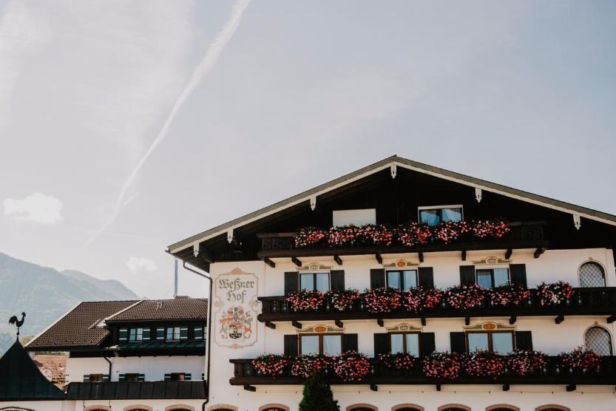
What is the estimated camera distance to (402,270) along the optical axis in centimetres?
2840

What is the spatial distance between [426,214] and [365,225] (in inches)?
104

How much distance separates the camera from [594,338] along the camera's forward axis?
26.8m

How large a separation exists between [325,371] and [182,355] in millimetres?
10553

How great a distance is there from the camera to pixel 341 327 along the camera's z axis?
28.1m

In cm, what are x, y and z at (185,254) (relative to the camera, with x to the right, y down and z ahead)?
(-552, 223, 3014)

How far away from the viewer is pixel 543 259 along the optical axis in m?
27.5

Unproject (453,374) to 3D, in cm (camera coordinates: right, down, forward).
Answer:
(555, 645, 2572)

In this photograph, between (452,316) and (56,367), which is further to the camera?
(56,367)

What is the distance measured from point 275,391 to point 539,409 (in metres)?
10.4

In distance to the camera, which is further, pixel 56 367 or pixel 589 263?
pixel 56 367

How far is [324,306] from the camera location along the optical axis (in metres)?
27.4

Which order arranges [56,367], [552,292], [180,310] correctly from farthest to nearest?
[56,367], [180,310], [552,292]

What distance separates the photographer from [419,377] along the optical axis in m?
26.1

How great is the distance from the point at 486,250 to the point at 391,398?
7089 millimetres

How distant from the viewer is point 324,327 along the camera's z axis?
28.2m

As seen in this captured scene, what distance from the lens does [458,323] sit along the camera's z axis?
89.7 feet

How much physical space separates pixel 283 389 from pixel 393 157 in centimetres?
1075

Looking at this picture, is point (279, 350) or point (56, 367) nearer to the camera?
point (279, 350)

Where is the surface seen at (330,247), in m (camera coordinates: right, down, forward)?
(0.92, 1.74, 27.85)

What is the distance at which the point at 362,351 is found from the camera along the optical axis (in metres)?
27.8

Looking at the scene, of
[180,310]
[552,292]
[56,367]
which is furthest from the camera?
[56,367]

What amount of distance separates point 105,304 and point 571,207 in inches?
1054
